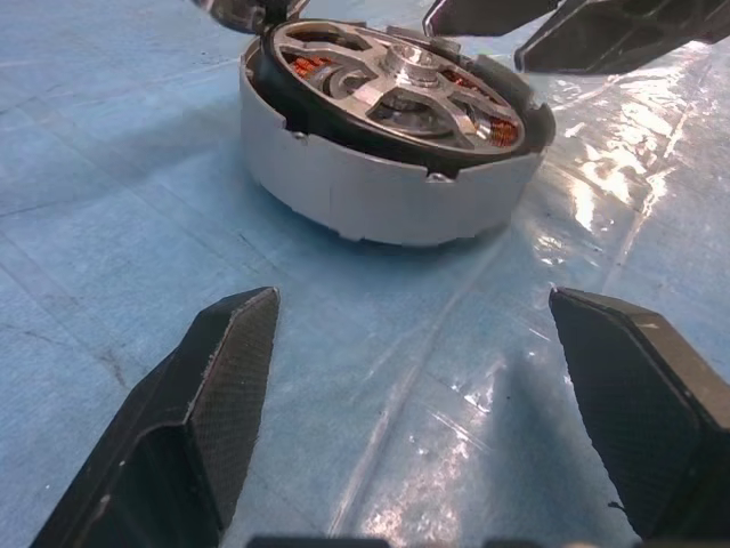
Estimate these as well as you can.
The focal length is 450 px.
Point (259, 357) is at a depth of 9 cm.
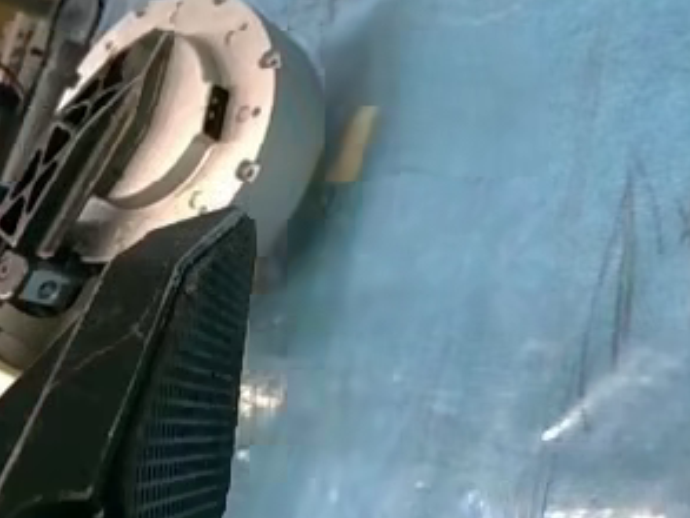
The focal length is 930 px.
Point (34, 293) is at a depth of 25 cm.
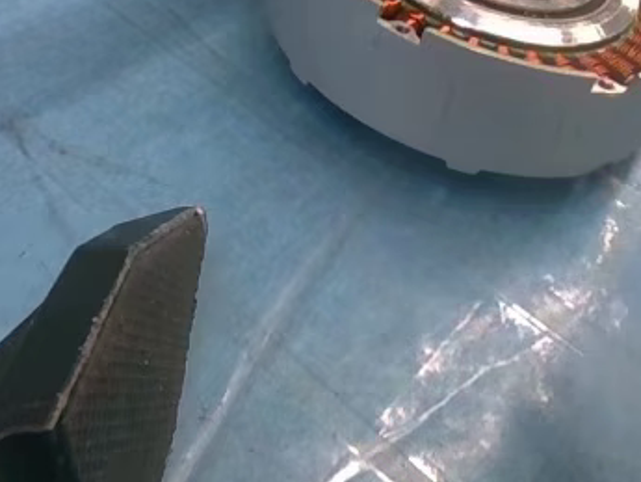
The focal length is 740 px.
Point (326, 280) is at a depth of 12 cm.
